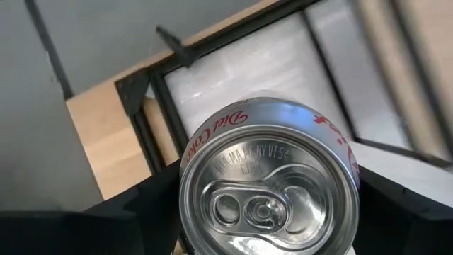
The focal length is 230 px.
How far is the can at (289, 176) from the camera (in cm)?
8.3
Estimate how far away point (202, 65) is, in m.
0.36
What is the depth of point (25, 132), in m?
1.22
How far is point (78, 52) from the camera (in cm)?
100.0
